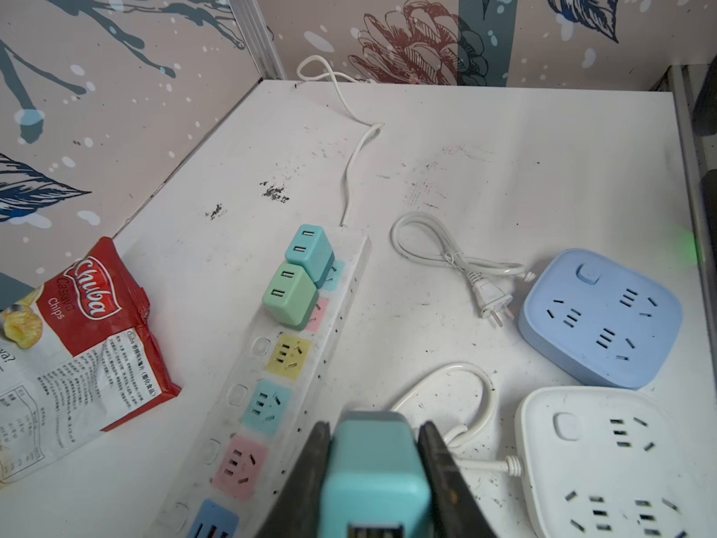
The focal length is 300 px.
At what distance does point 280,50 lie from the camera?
0.659 meters

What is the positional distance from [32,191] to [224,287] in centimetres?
30.5

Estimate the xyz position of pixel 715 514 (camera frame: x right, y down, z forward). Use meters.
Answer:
(0.231, 0.148, 0.187)

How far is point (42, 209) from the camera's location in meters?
0.439

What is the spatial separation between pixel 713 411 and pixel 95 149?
0.759 metres

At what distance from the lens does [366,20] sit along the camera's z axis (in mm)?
528

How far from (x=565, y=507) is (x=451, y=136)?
1.324 ft

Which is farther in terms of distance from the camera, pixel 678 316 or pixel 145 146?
pixel 145 146

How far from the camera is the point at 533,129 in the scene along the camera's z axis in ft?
1.314

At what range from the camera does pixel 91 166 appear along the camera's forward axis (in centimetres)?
47.5

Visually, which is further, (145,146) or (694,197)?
(145,146)

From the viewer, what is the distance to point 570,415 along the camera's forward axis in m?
0.204

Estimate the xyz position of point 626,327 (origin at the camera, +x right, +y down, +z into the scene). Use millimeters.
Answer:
(208, 42, 225)

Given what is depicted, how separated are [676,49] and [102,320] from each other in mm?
770

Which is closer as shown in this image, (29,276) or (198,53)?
(29,276)

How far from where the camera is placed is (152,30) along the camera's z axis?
49.9cm

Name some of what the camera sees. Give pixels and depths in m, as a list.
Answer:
- power strip (271, 396): 0.264 m
- green adapter (291, 296): 0.258 m
- teal plug (375, 475): 0.069 m
- teal adapter (310, 249): 0.278 m

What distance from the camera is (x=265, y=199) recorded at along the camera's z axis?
0.448m
